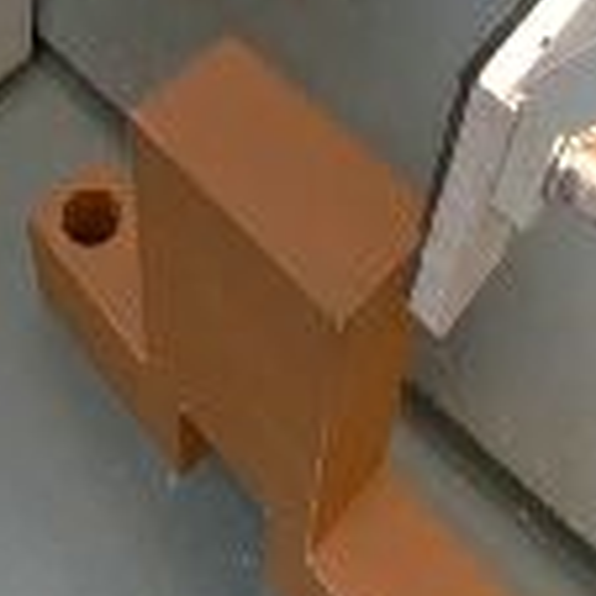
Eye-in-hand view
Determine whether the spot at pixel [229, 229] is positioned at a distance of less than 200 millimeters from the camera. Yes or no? Yes
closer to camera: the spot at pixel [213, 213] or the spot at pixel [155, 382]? The spot at pixel [213, 213]
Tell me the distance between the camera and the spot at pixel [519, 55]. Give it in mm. Roughly 112 millimeters
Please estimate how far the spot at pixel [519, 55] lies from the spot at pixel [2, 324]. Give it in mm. Roughly 203 millimeters
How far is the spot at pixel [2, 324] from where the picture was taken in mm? Roughly 267 millimeters
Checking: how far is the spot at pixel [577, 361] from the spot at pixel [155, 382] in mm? Roughly 117 millimeters
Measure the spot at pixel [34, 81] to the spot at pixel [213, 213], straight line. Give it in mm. Roughly 191 millimeters
